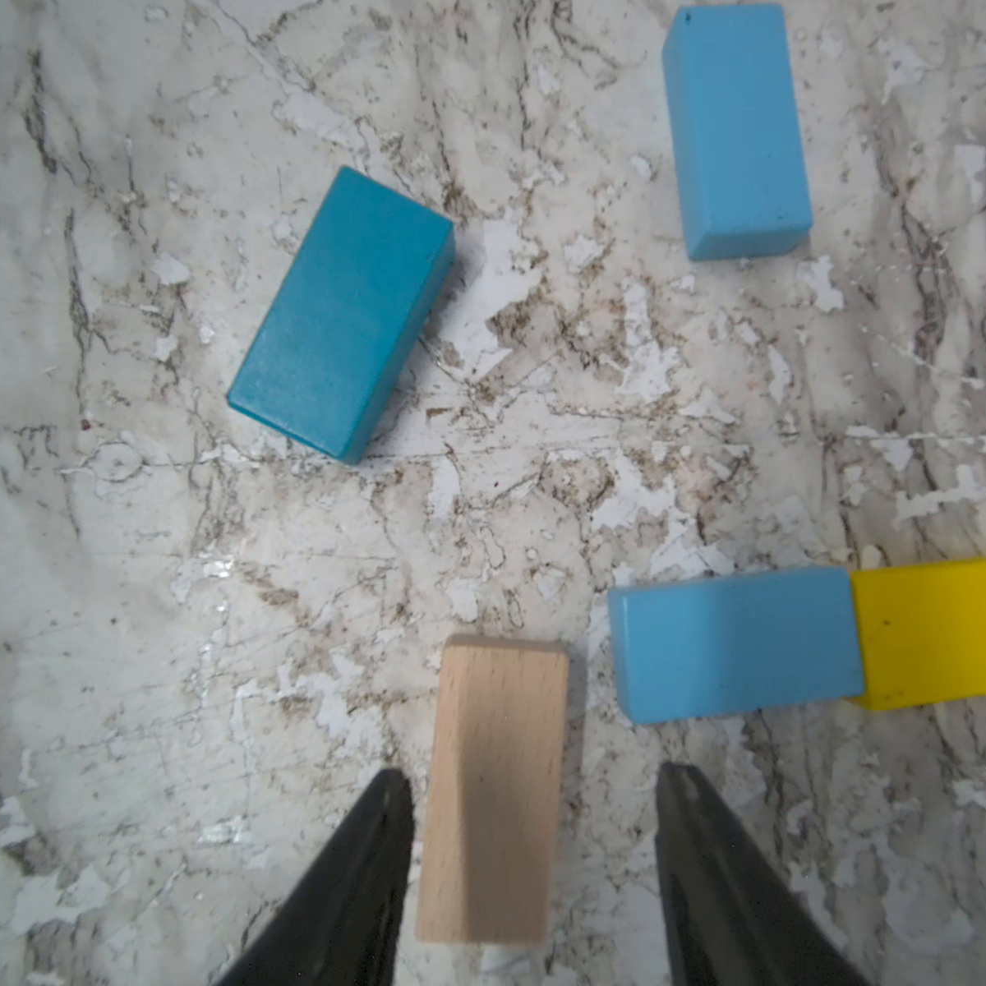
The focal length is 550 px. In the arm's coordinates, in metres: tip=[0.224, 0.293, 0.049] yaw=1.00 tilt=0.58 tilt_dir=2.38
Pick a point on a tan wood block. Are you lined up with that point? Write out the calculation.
Tan wood block: pixel (494, 799)
Spot straight below the gripper: (508, 744)
Gap right in the picture ≈ -0.002 m
Gap up in the picture ≈ -0.011 m
Picture right, in the arm's axes = (cos(yaw), sin(yaw)) = (cos(1.00), sin(1.00)) = (0.540, 0.841)
Picture up, in the arm's axes = (-sin(yaw), cos(yaw)) = (-0.841, 0.540)
Move = gap right × picture right + gap up × picture up = -0.002 × (0.540, 0.841) + (-0.011) × (-0.841, 0.540) = (0.008, -0.008) m
Target = tip + move = (0.224, 0.293) + (0.008, -0.008) = (0.232, 0.285) m
Distance to move = √(0.008² + (-0.008)²) = 0.011 m
Lined up (within 0.02 m)? 0.011 < 0.02, so yes
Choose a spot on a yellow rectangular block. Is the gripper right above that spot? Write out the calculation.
Yellow rectangular block: pixel (965, 628)
Spot straight below the gripper: (508, 744)
Gap right in the picture ≈ 0.112 m
Gap up in the picture ≈ 0.024 m
Picture right, in the arm's axes = (cos(yaw), sin(yaw)) = (cos(1.00), sin(1.00)) = (0.540, 0.841)
Picture up, in the arm's axes = (-sin(yaw), cos(yaw)) = (-0.841, 0.540)
Move = gap right × picture right + gap up × picture up = 0.112 × (0.540, 0.841) + 0.024 × (-0.841, 0.540) = (0.040, 0.107) m
Target = tip + move = (0.224, 0.293) + (0.040, 0.107) = (0.264, 0.400) m
Distance to move = √(0.040² + 0.107²) = 0.114 m
Lined up (within 0.02 m)? 0.114 ≥ 0.02, so no
